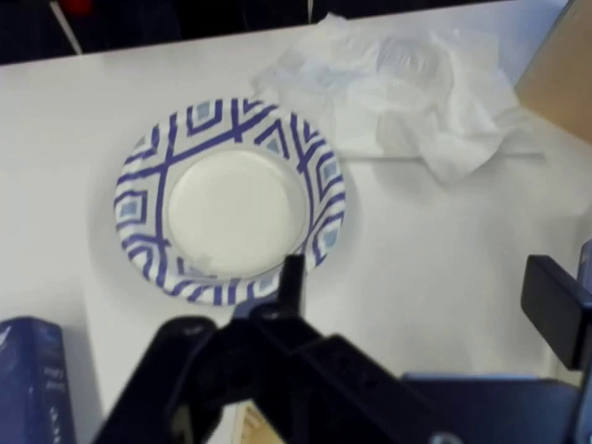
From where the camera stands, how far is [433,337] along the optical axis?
30.7 centimetres

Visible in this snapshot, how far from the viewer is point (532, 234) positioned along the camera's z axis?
1.108 ft

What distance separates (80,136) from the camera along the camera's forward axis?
14.10 inches

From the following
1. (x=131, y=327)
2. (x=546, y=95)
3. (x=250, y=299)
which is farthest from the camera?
(x=546, y=95)

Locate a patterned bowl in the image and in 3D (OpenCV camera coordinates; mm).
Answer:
(234,210), at (-44, -8, 335)

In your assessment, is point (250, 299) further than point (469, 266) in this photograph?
No

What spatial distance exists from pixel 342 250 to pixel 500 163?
153mm

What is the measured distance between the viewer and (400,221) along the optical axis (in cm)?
33.9

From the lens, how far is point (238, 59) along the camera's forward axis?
1.280ft

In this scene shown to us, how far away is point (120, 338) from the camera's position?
303 millimetres

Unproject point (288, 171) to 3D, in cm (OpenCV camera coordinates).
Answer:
(-0.5, -3.8, 34.0)

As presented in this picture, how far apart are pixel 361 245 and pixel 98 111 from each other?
0.754 ft

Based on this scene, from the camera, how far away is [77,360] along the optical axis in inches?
11.71

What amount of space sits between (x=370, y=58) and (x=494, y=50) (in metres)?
0.102

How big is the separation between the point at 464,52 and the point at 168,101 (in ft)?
0.778

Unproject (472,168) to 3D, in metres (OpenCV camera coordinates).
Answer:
(0.126, -0.039, 0.315)

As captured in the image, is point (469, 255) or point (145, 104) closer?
point (469, 255)

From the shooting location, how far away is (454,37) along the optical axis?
1.134 feet
